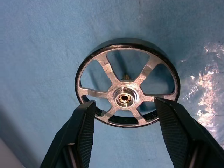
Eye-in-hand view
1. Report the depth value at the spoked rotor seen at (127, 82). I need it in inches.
4.4in.
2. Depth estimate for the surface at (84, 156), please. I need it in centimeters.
7.1cm.
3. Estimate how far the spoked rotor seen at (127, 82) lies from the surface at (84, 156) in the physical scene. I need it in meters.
0.062m.
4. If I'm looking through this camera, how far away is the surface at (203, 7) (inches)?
3.4in.
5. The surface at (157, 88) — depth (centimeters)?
12.2cm.
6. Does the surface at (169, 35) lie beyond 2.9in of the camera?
Yes.
